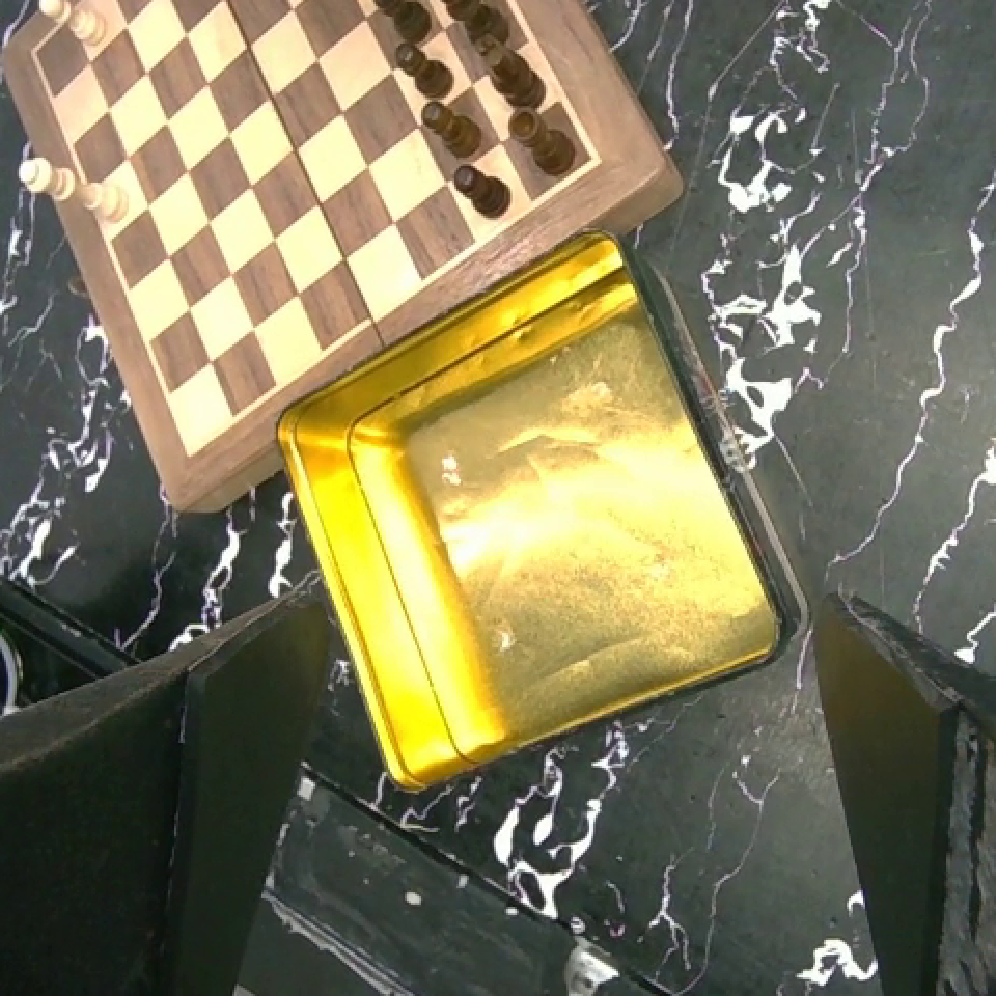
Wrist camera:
How far sideways must you move the gripper to be aligned with the gold tin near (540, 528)?
(1) 2.1 cm right (2) 2.1 cm left
2
If the gripper moves 9 cm in the direction it points, is it still short of the gold tin, or not?
(1) No (2) Yes
2
How far must I push the gripper forward so the fingertips line up with the board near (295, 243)?
(1) 59.1 cm (2) 27.7 cm (3) 86.3 cm (4) 40.5 cm
2
